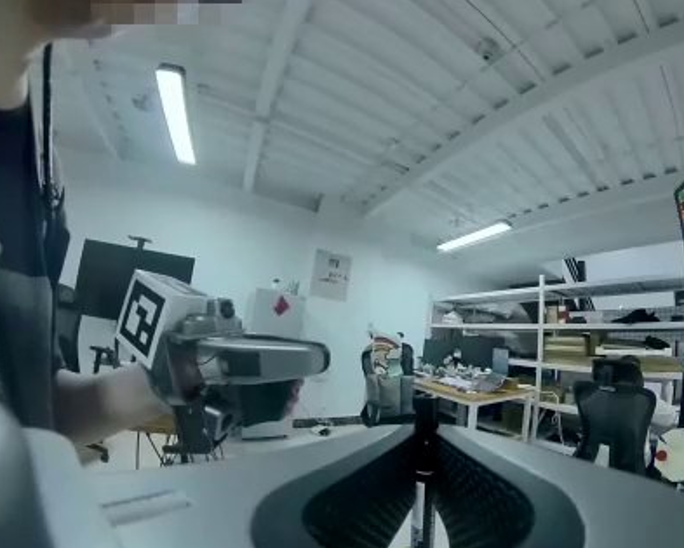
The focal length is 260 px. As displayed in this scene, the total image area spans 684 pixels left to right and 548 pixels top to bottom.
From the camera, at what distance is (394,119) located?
6.471ft

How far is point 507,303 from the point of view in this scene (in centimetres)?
396.2

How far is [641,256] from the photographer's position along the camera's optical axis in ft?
8.23

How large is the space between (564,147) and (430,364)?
295.6 centimetres

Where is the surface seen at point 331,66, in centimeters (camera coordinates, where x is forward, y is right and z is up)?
(163.4, -15.3, 140.6)

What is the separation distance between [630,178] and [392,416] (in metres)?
3.23

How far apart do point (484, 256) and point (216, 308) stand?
4183 millimetres

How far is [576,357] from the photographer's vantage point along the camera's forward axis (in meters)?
1.66

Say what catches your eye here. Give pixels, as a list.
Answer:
- slim black marker (420, 538)

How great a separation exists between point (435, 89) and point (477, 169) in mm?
992

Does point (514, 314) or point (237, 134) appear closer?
point (237, 134)

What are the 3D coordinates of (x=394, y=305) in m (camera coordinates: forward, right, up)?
(3.533, 0.697, -0.425)

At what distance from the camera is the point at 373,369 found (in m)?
2.16

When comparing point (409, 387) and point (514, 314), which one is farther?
point (514, 314)

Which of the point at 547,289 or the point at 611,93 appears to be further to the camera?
the point at 547,289

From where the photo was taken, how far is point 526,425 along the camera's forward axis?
1.91 meters

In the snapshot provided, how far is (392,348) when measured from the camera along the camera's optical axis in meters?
2.24

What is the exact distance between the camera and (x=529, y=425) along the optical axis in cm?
197.1
